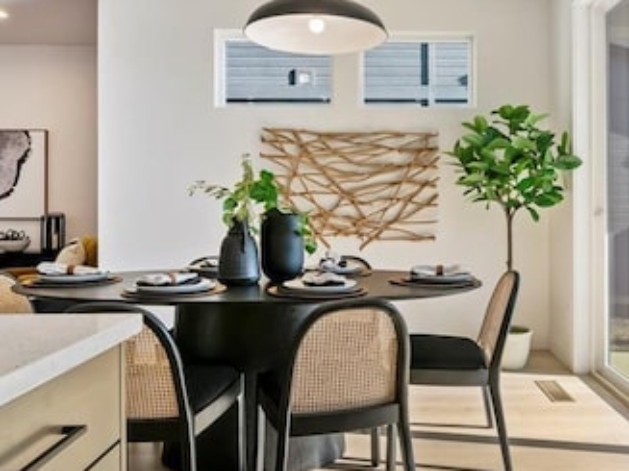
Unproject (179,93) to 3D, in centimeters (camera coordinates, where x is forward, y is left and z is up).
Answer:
(474, 95, 103)

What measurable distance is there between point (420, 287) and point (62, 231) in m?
4.90

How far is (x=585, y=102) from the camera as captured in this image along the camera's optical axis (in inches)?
152

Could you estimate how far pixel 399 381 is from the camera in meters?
2.04

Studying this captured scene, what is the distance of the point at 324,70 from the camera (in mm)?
4697

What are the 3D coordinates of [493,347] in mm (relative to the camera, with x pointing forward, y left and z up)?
(2424, -687, -425)

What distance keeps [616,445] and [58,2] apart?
15.9 feet

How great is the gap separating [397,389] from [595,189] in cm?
243

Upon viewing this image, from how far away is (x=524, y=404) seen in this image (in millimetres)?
3339

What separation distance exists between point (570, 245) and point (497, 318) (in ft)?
5.95

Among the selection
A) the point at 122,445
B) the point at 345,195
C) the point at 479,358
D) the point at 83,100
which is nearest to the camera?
the point at 122,445

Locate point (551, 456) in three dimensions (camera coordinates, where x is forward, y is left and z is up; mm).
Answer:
(2633, -987, -917)

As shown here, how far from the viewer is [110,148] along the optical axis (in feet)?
15.7

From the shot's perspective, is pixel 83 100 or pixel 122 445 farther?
pixel 83 100

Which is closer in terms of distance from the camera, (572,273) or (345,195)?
(572,273)

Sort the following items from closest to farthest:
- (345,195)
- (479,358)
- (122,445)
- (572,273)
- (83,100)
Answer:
(122,445) < (479,358) < (572,273) < (345,195) < (83,100)

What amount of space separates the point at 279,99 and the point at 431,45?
119cm

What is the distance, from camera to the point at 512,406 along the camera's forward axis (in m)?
3.32

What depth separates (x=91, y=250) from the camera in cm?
541

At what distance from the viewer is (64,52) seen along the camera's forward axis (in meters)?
6.47

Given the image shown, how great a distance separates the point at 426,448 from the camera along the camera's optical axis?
279 centimetres

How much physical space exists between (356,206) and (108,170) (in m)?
1.78
